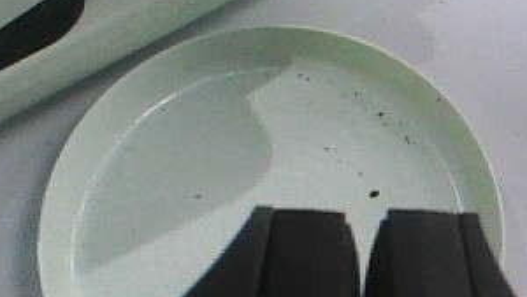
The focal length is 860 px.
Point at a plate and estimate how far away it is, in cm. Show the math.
Position in the image: (231, 123)
Opposite edges: (39, 233), (459, 116)
Apparent size = sqrt((459 - 39)**2 + (233 - 116)**2) = 436 px
Physical size ~ 18.2 cm
Depth = focal length * physical size / apparent size = 860 * 18.2 / 436 = 35.9 cm
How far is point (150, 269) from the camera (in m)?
0.349
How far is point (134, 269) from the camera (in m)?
0.348
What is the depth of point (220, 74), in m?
0.398
